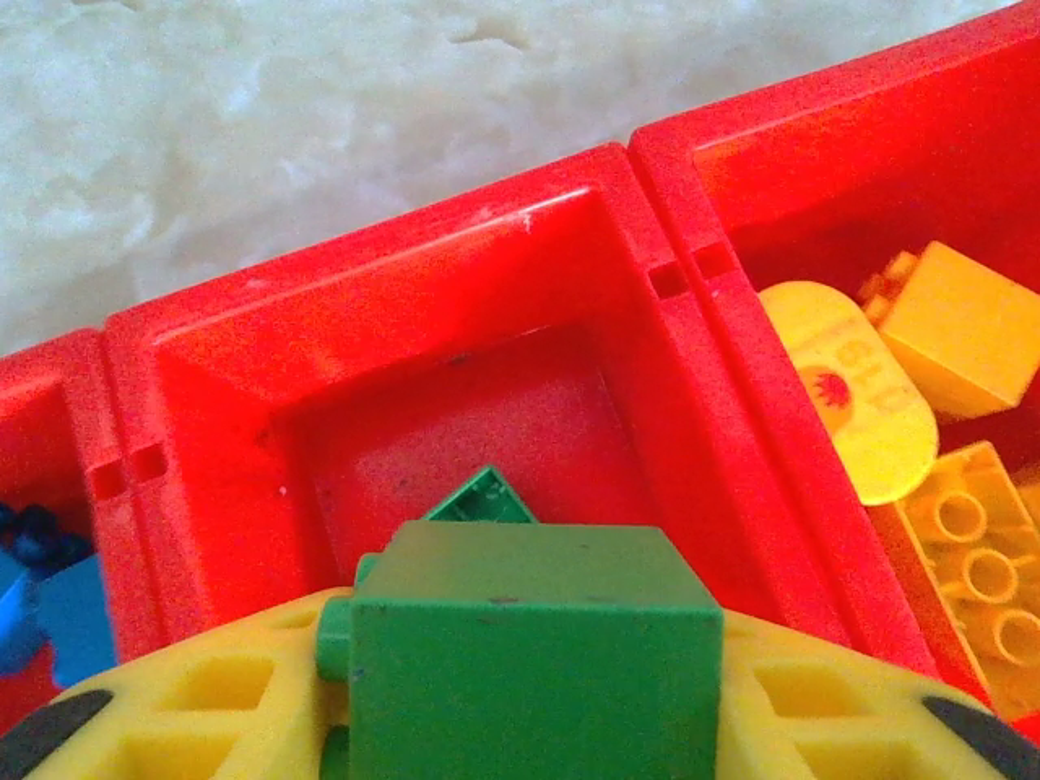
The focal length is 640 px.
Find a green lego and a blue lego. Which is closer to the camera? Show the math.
Green lego: pixel (507, 650), depth ≈ 6.3 cm
Blue lego: pixel (73, 616), depth ≈ 16.7 cm
Comparison: 6.3 < 16.7
Closer: green lego
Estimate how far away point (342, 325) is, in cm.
15.6
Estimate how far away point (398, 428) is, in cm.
20.4
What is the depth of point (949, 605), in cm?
17.0
